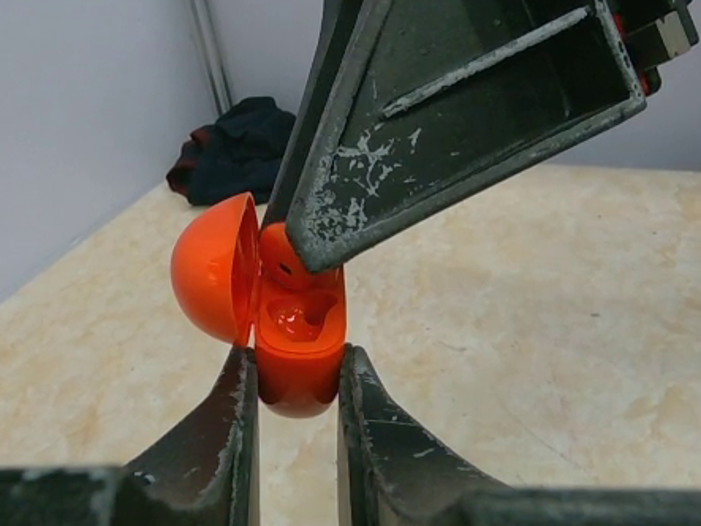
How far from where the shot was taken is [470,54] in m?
0.14

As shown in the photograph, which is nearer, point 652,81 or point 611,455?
point 652,81

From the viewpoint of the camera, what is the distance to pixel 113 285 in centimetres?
68.6

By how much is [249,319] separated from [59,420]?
46.2 cm

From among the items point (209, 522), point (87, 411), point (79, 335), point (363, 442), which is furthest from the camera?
point (79, 335)

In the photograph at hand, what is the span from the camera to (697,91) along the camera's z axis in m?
0.72

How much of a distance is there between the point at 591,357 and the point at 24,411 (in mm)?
486

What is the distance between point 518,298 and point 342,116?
47.7cm

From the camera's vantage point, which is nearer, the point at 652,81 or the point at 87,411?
the point at 652,81

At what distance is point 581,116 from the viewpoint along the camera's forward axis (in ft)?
0.46

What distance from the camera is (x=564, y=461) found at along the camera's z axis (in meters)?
0.42

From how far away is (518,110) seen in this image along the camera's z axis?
0.14 meters

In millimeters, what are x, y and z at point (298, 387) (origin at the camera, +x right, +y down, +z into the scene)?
(-11, 26, 129)

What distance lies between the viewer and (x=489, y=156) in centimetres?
13.7

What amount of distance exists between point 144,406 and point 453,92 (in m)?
0.46

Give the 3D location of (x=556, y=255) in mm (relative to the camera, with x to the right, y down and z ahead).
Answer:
(200, -6, 621)

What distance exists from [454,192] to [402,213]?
12 millimetres

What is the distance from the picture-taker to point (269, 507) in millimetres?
418

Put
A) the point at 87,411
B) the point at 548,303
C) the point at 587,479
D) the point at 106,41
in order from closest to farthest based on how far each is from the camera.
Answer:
the point at 587,479, the point at 87,411, the point at 548,303, the point at 106,41

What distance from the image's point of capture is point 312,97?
0.15m

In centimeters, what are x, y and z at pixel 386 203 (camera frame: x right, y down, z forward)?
(0.7, -1.2, 13.0)

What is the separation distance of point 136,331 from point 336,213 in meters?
0.53
